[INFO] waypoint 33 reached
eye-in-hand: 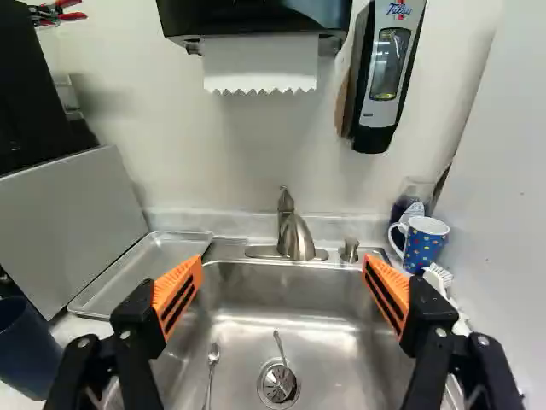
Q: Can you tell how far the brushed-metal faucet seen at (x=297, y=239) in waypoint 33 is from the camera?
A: 0.392 meters
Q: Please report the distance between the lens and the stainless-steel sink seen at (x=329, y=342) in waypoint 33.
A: 0.607 meters
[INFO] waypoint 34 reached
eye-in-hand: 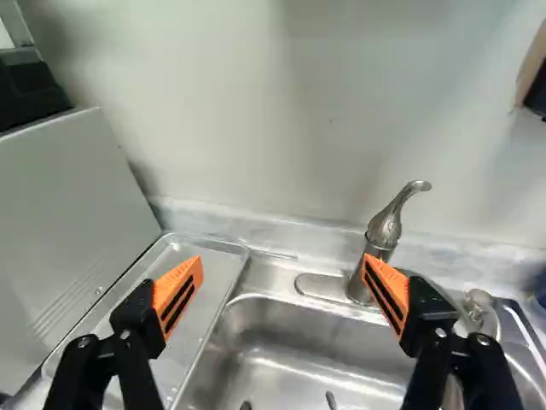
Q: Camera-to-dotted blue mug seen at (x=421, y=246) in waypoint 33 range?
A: 0.517 meters
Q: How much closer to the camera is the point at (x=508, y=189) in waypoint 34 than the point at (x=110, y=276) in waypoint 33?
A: 0.223 meters
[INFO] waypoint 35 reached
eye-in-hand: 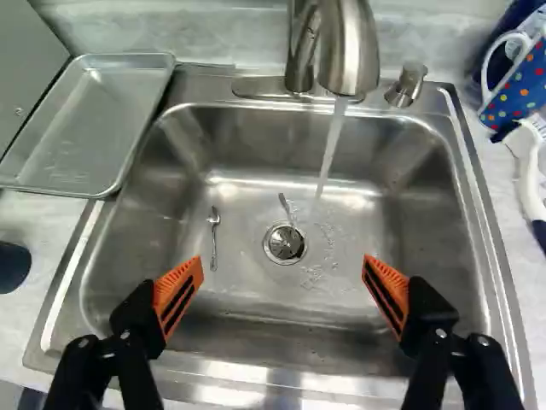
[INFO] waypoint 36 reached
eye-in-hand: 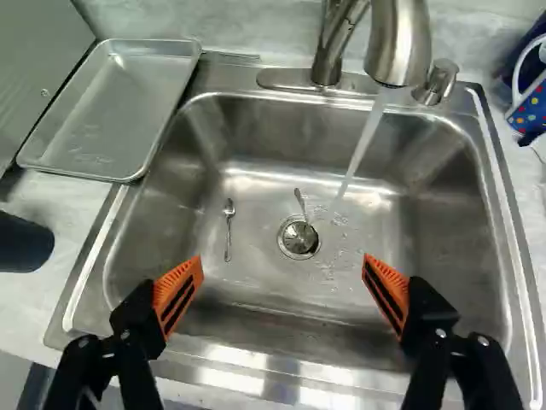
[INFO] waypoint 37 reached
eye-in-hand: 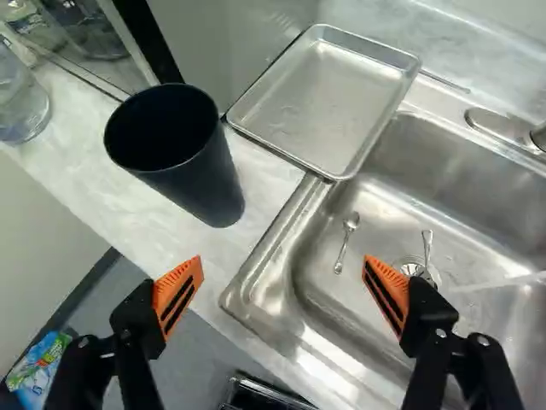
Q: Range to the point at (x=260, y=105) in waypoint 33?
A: 0.551 meters
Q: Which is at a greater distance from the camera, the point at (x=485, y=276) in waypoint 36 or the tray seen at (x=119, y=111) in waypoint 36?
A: the tray seen at (x=119, y=111) in waypoint 36
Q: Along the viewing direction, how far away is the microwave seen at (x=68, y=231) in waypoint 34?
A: 0.314 meters
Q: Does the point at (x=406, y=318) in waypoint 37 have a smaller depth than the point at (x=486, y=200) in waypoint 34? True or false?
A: true
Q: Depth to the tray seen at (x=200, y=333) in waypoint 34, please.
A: 0.360 meters
